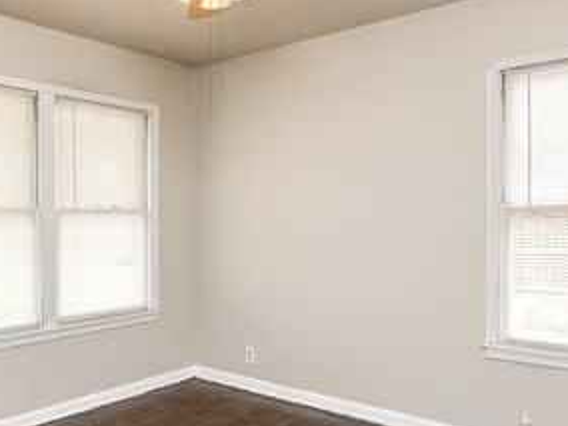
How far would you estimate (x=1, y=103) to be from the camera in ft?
11.4

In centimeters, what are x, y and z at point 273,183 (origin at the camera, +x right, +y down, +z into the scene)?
(-11, -23, 446)

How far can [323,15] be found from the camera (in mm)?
3744

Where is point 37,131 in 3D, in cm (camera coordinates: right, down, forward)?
(-170, -56, 366)

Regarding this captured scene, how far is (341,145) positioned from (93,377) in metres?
2.49

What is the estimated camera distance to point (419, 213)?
12.4ft

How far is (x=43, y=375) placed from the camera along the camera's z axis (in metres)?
3.65

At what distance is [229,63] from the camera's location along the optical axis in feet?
15.4

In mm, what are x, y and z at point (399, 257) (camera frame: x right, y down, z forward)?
(735, 298, 3846)

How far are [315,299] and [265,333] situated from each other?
21.8 inches

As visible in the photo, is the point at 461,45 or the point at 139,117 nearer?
the point at 461,45

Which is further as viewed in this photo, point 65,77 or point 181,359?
point 181,359

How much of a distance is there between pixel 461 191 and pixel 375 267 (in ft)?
2.47

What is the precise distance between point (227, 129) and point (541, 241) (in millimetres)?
2504

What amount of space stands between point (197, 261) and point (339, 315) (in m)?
1.45

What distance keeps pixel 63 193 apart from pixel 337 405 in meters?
2.49

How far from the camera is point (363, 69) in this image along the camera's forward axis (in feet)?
13.2

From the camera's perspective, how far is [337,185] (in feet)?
13.5

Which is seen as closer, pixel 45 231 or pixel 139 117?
pixel 45 231

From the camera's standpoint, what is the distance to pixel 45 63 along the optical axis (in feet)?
12.2

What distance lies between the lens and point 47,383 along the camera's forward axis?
3674 mm
